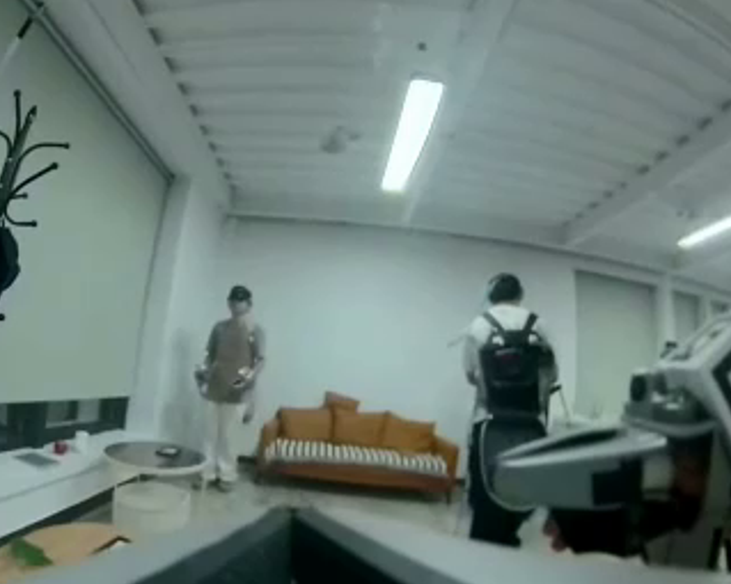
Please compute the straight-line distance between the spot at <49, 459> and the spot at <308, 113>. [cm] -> 277
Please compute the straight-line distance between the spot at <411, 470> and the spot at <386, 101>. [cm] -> 278
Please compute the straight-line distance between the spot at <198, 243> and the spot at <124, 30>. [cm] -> 181
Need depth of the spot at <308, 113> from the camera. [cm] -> 243
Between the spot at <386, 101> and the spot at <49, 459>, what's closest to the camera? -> spot at <49, 459>
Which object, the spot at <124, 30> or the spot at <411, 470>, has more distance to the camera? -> spot at <411, 470>
